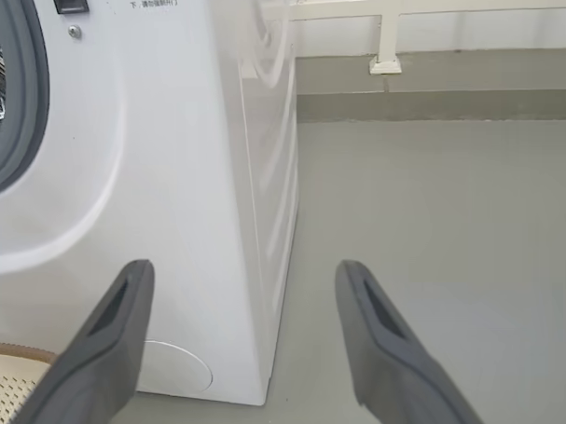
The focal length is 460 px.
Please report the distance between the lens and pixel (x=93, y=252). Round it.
~0.37 m

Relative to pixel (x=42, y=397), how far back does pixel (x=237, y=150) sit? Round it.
~0.24 m

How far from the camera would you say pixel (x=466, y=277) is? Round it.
~0.65 m

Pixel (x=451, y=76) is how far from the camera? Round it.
~1.03 m

